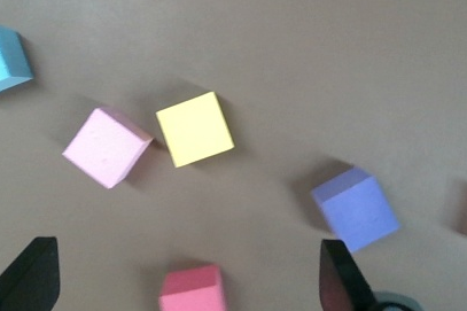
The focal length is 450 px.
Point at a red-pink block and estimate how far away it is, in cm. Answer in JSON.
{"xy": [192, 295], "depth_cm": 45.5}
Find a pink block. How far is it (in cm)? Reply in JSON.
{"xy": [107, 146], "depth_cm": 45.2}
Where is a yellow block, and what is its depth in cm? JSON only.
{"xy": [194, 126], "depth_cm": 44.9}
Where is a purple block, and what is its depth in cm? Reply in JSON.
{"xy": [355, 207], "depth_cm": 45.1}
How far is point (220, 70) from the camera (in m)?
0.51
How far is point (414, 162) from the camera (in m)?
0.51
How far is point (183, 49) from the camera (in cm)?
51.1
